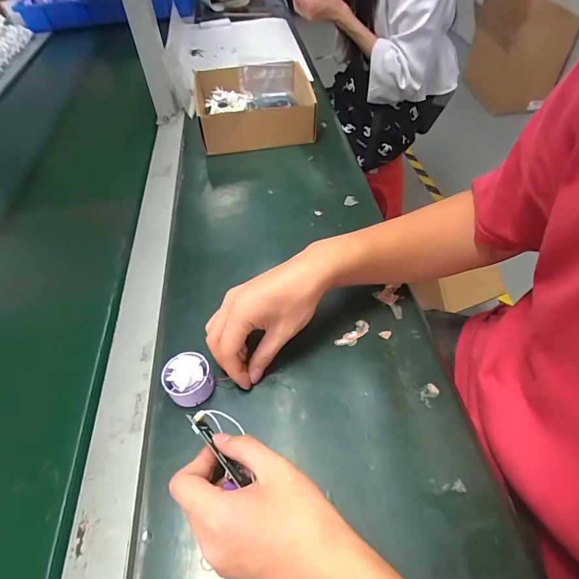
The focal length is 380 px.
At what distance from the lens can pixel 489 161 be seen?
6.612ft

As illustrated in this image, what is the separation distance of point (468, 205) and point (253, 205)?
306mm

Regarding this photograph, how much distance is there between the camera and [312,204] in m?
0.578

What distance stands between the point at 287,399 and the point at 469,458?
0.557ft

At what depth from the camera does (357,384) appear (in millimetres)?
388

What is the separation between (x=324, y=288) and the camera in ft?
1.233

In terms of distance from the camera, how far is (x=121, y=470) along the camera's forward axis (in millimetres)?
333

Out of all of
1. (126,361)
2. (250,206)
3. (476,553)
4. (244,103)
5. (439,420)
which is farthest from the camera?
(244,103)

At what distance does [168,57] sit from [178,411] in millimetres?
658

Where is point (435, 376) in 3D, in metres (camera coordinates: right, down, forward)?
(0.148, 0.090, 0.395)

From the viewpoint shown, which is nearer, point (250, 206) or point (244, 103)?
point (250, 206)

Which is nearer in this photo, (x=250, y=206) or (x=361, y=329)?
(x=361, y=329)

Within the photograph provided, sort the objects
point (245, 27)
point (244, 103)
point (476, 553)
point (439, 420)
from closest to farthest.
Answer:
point (476, 553)
point (439, 420)
point (244, 103)
point (245, 27)

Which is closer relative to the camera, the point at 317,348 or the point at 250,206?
the point at 317,348

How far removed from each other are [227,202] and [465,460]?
0.468 metres

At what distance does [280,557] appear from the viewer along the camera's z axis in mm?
240

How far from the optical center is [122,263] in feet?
1.671

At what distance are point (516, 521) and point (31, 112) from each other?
3.731ft

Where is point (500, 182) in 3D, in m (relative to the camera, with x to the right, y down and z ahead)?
(0.204, -0.104, 0.378)

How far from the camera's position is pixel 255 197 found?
60.6cm

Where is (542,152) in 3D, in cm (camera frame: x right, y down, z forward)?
(20.5, -11.1, 31.7)

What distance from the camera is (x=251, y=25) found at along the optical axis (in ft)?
3.681

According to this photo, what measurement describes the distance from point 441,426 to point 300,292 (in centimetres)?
18.1
